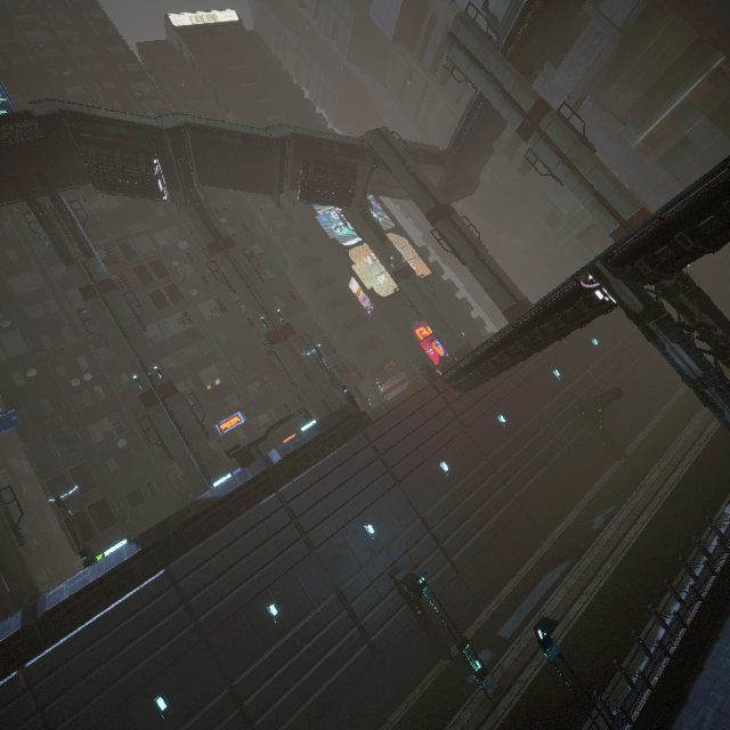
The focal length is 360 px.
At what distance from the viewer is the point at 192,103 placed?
1800 inches

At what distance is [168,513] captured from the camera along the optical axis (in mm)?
27781

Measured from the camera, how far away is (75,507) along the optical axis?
996 inches

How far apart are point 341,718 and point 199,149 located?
116 ft

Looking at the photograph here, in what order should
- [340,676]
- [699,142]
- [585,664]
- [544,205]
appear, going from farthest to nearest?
[544,205]
[699,142]
[340,676]
[585,664]

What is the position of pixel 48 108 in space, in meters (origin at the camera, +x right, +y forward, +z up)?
(-19.93, 22.98, 16.12)

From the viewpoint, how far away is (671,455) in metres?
22.6

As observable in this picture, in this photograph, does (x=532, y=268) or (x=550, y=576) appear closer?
(x=550, y=576)

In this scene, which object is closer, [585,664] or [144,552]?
[585,664]

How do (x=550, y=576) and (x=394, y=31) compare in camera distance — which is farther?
(x=394, y=31)

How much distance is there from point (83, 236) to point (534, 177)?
44.0 metres

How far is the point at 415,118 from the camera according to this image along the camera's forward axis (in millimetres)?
61250

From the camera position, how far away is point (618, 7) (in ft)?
82.4

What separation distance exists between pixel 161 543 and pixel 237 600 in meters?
4.77

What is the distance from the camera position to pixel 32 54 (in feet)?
124

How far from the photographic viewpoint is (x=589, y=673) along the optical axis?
1332 cm

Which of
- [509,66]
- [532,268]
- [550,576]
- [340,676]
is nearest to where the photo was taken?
[340,676]

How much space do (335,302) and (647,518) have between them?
3227cm

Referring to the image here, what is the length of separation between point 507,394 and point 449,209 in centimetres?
1405

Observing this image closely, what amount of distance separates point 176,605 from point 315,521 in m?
7.25

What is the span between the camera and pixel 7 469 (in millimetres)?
33062

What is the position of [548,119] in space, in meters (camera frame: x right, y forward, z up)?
(11.06, 22.05, 14.85)

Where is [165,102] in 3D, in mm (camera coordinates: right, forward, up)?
(-21864, 40094, 28880)
